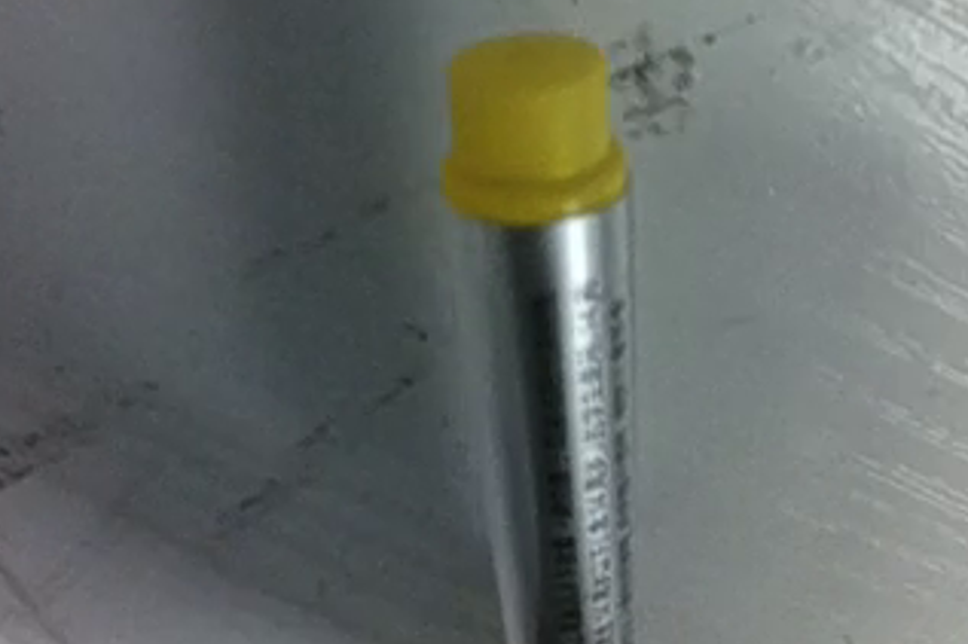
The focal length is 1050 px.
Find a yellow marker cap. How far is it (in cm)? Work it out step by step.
Location: (532, 144)
Edges: (534, 35), (534, 224)
Apparent size = 224 - 35 = 189 px
Actual size ~ 1.1 cm
Distance from the camera = focal length * actual size / apparent size = 1050 * 1.1 / 189 = 6.1 cm
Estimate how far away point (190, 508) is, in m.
0.098
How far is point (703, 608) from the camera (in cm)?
9.9
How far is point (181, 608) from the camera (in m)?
0.106
